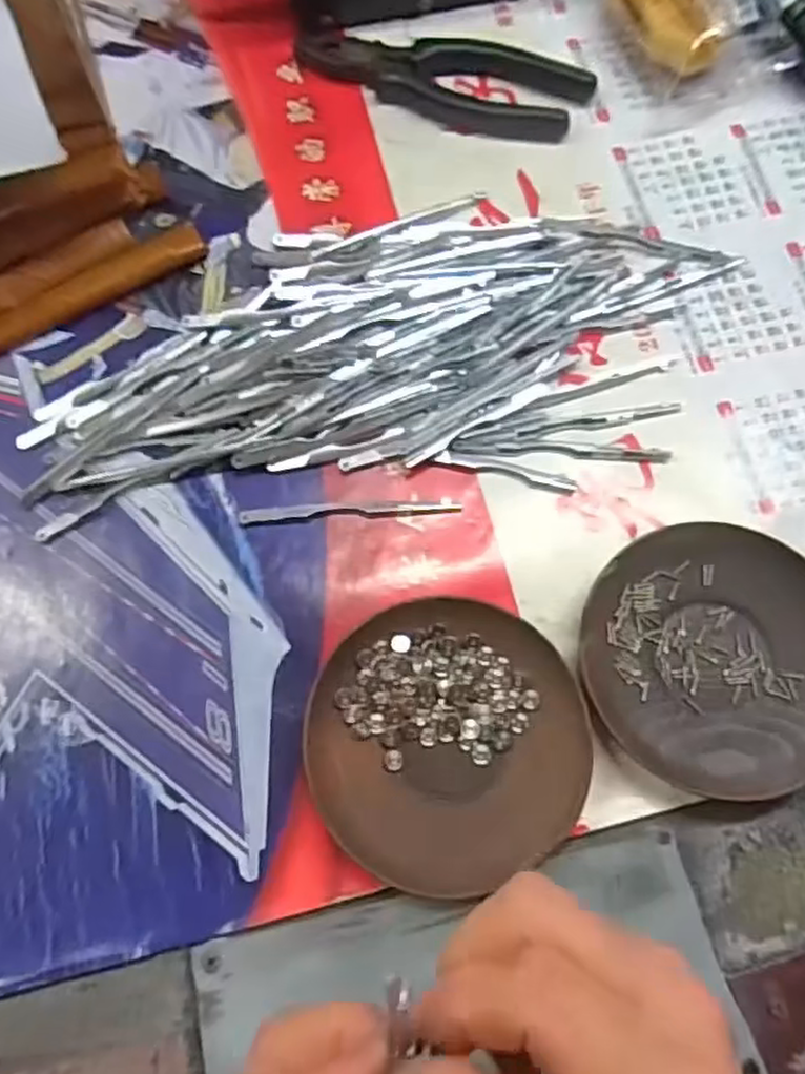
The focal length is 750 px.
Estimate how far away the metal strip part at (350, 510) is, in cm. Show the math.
Edges: (238, 518), (461, 504)
Actual size parallel to the image plane: about 10.5 cm
Size in pixels = sqrt((461 - 238)^2 + (518 - 504)^2) = 223 px
Depth = focal length * actual size / size in pixels = 750 * 10.5 / 223 = 35.3 cm
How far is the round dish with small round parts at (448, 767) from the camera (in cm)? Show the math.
Edges: (448, 598), (448, 899)
Actual size parallel to the image plane: about 12.7 cm
Size in pixels = 899 - 598 = 301 px
Depth = focal length * actual size / size in pixels = 750 * 12.7 / 301 = 31.6 cm
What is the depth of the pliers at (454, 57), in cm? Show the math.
Edges: (297, 59), (592, 96)
Actual size parallel to the image plane: about 16.6 cm
Size in pixels = sqrt((592 - 297)^2 + (96 - 59)^2) = 297 px
Depth = focal length * actual size / size in pixels = 750 * 16.6 / 297 = 41.9 cm
